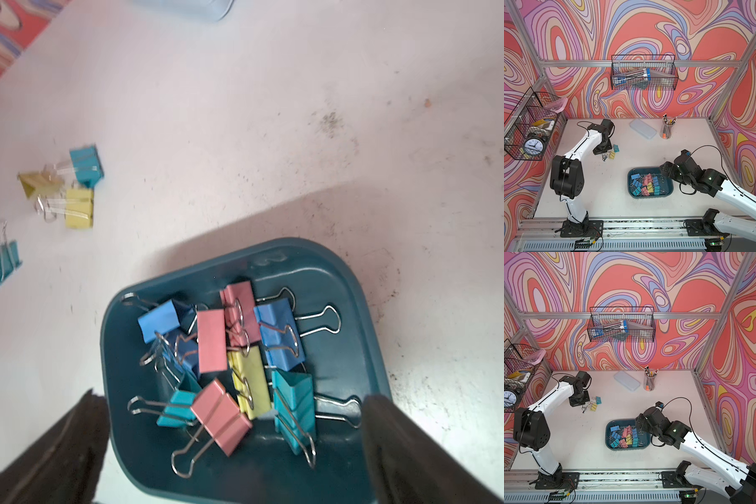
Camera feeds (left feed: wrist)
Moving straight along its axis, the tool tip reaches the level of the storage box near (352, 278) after 3.3 in.
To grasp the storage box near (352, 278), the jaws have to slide right.
